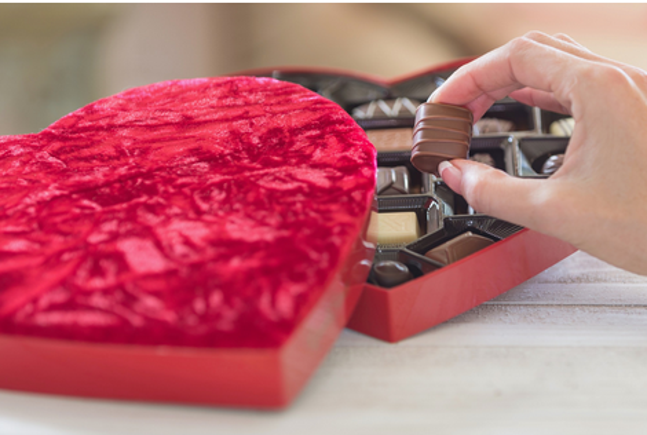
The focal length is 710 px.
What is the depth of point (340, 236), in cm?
26.7
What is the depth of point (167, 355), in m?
0.236
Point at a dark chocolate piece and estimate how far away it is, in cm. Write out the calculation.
Pixel: (439, 135)
Edge pixels: (417, 168), (459, 108)
Span in the image = √((459 − 417)² + (168 − 108)²) = 73 px
Actual span ≈ 3.4 cm
Depth = focal length × actual span ÷ span in the image = 710 × 3.4 ÷ 73 = 33.1 cm
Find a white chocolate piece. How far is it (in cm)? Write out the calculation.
Pixel: (394, 227)
Edge pixels: (369, 229), (419, 227)
Span in the image = √((419 − 369)² + (229 − 227)²) = 50 px
Actual span ≈ 2.5 cm
Depth = focal length × actual span ÷ span in the image = 710 × 2.5 ÷ 50 = 35.5 cm
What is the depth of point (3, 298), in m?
0.259
